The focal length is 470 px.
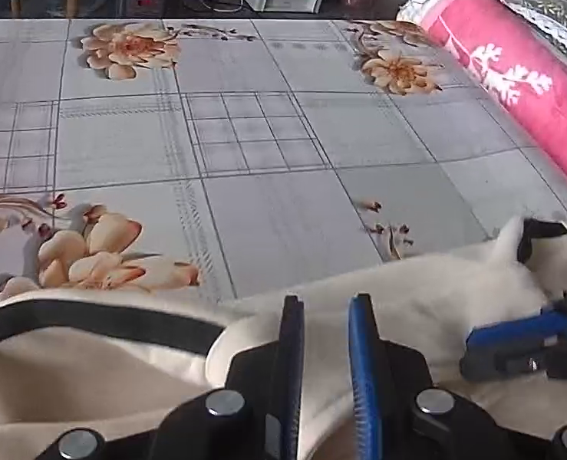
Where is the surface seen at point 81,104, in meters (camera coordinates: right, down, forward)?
(-0.159, -0.095, 0.337)

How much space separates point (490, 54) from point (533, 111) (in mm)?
107

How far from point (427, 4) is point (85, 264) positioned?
2.006ft

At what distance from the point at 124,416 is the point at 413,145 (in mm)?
318

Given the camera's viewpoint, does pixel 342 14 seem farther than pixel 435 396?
Yes

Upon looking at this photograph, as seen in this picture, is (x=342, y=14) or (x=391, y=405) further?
(x=342, y=14)

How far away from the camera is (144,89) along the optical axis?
1.197 ft

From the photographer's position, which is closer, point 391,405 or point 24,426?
point 391,405

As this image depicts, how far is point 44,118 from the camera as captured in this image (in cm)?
31.9

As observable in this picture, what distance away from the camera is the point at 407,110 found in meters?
0.429

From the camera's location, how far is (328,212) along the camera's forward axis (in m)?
0.321

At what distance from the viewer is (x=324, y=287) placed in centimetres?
25.3

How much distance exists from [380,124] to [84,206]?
259mm

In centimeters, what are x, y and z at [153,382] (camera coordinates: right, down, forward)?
(-6.0, 6.9, 20.2)

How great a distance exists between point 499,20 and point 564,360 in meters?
0.544

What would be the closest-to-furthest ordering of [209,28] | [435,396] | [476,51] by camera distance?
1. [435,396]
2. [209,28]
3. [476,51]

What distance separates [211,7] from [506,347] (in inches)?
60.95

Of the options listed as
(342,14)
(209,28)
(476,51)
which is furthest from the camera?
(342,14)

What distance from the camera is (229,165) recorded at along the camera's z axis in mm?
329

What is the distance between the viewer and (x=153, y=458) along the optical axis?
64 millimetres

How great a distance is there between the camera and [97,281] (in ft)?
0.811

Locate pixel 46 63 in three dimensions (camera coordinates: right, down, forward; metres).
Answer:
(-0.212, -0.143, 0.361)

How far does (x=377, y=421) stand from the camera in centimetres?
7.4
